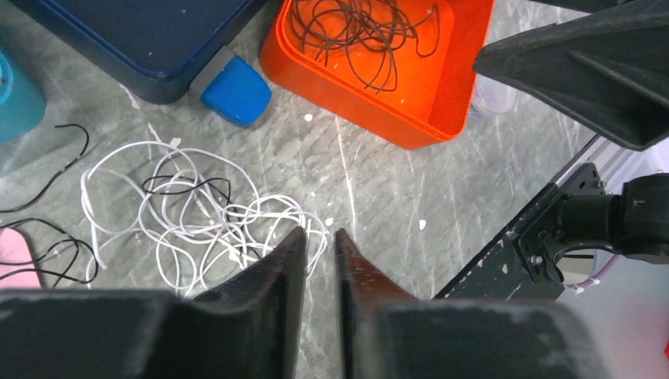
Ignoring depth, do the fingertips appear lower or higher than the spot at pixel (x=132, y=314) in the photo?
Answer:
Higher.
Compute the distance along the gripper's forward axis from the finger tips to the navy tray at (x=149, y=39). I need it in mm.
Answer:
161 millimeters.
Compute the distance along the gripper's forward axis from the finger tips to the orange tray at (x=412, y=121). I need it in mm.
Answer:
147 millimeters.
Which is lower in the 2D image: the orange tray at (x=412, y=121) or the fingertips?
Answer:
The fingertips.
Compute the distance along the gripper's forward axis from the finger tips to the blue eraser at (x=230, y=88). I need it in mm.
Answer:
139 millimeters.
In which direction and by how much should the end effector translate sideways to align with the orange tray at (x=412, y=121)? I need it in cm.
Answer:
Right by 7.1 centimeters.
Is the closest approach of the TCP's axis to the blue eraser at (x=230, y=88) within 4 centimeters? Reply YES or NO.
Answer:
NO.
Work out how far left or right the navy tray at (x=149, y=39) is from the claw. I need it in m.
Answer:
Left by 0.131 meters.
